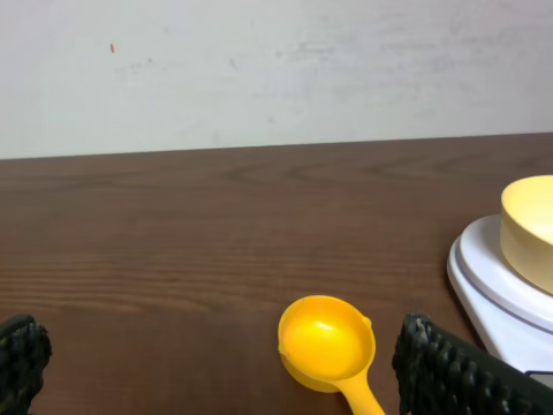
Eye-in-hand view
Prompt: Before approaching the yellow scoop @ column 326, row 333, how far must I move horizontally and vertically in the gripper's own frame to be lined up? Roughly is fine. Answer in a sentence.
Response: Move the gripper 8 centimetres right and 14 centimetres down.

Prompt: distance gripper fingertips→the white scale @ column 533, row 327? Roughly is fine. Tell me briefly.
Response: About 26 centimetres from the white scale.

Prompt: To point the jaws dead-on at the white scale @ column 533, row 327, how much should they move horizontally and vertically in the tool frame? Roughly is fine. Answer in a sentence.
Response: To line the gripper up with the white scale @ column 533, row 327 in its own frame, it should move 21 centimetres right and 11 centimetres down.

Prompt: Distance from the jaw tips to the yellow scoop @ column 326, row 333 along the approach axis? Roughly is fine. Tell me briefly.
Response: 15 centimetres or so.

